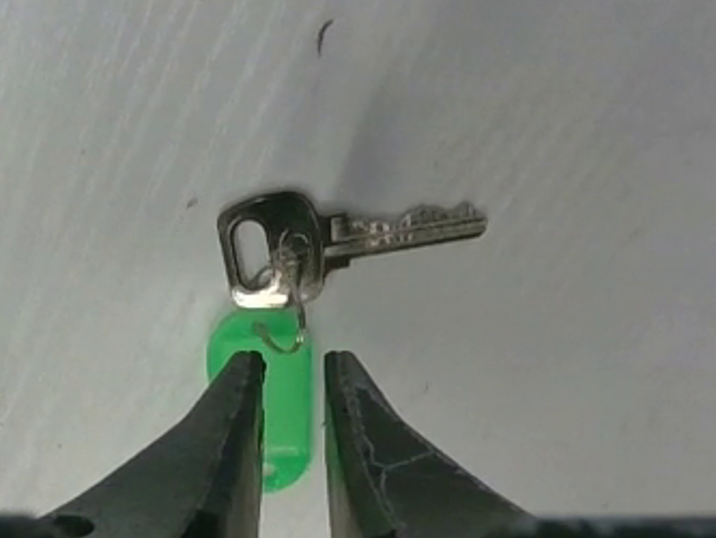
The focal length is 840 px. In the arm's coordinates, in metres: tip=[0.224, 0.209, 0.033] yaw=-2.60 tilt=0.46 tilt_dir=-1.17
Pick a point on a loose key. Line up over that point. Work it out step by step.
Loose key: at (360, 231)
Spot straight below the gripper: (287, 305)
Error right in the picture ~ 0.015 m
Error up in the picture ~ 0.015 m
Picture right, in the arm's axes = (cos(yaw), sin(yaw)) = (cos(-2.60), sin(-2.60)) = (-0.857, -0.516)
Picture up, in the arm's axes = (-sin(yaw), cos(yaw)) = (0.516, -0.857)
Move = error right * picture right + error up * picture up = 0.015 * (-0.857, -0.516) + 0.015 * (0.516, -0.857) = (-0.005, -0.021) m
Target = tip + move = (0.224, 0.209) + (-0.005, -0.021) = (0.219, 0.188) m
Length of the move = sqrt((-0.005)**2 + (-0.021)**2) = 0.022 m
Lined up before moving (within 0.02 m)? 0.022 >= 0.02, so no
